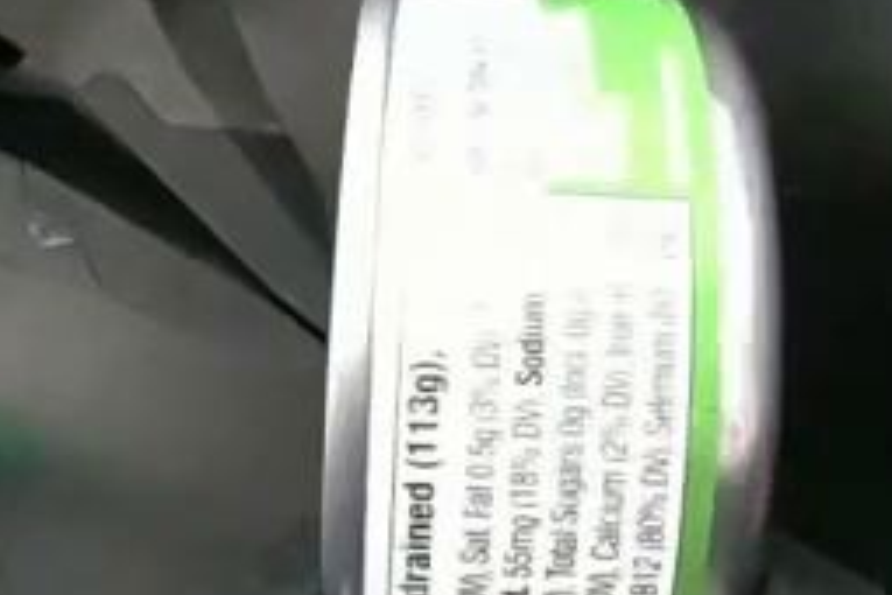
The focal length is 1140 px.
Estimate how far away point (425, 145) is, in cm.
9.0
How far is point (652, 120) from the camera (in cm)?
9.2
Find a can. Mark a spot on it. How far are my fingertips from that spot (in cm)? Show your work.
Where the fingertips would meet: at (542, 574), depth ~ 10.9 cm
Can: at (557, 243), depth ~ 8.7 cm
Forward = object depth - fingertip depth = 8.7 - 10.9 = -2.2 cm
Right of the fingertips ~ -0.1 cm
Down from the fingertips ~ -2.9 cm
Straight-line distance = sqrt(forward**2 + right**2 + down**2) = sqrt((-2.2)**2 + (-0.1)**2 + (-2.9)**2) = 3.6 cm
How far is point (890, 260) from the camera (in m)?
0.137
